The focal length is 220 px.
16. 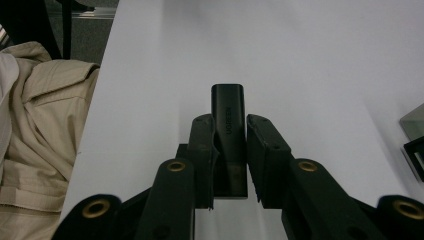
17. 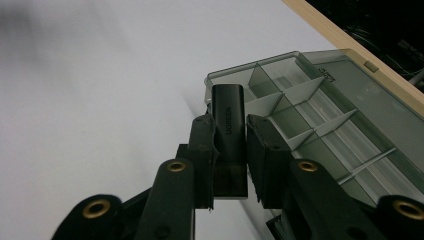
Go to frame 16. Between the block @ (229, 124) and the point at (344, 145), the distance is 11 centimeters.
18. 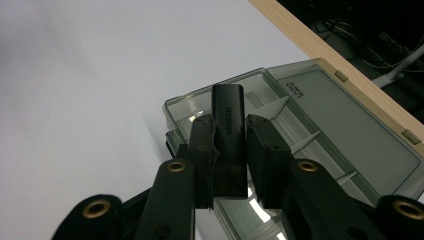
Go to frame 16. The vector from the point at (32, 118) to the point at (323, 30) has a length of 32 centimeters.
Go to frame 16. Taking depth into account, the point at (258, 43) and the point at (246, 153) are 15 centimeters apart.
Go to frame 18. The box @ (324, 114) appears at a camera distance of 27 centimeters.
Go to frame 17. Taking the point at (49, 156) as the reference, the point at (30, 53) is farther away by 6 centimeters.
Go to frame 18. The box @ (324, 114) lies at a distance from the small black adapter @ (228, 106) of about 23 centimeters.
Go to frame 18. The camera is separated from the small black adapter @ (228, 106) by 9 centimeters.
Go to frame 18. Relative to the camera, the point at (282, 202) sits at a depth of 7 centimeters.
